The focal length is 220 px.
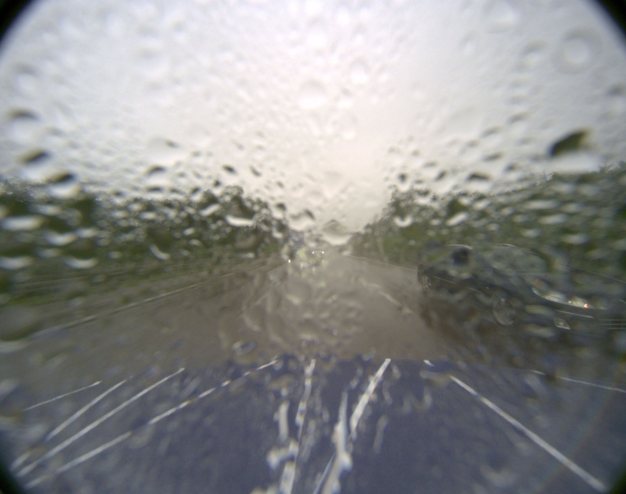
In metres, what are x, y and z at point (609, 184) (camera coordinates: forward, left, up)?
(22.10, -29.67, 6.48)

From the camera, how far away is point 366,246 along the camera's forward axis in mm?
30756

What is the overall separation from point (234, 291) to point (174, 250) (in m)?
23.9

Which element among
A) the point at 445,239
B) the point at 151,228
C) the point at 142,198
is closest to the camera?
the point at 445,239

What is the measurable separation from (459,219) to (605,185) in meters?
20.8

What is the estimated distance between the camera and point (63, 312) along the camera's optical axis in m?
6.65

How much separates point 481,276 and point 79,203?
7239cm

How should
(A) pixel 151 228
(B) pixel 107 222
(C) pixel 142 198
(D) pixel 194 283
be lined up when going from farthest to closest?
(C) pixel 142 198 → (A) pixel 151 228 → (B) pixel 107 222 → (D) pixel 194 283

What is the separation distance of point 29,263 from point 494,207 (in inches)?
2105

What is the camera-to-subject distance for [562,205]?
25517 mm

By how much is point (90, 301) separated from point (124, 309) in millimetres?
3104

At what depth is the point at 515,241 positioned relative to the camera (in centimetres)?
763

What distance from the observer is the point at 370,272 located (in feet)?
43.9

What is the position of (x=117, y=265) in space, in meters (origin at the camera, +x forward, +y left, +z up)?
(14.32, 12.82, -1.07)

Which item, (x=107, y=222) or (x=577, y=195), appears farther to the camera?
(x=107, y=222)

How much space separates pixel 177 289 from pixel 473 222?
52448mm

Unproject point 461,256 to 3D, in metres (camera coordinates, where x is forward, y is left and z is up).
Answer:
(6.85, -4.59, -0.21)

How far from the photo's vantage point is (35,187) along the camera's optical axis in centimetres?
4616

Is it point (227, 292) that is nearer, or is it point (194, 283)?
point (227, 292)

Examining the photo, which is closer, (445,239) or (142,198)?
(445,239)

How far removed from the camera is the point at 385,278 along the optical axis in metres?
10.5

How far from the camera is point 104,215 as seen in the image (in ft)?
171

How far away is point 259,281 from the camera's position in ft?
37.2
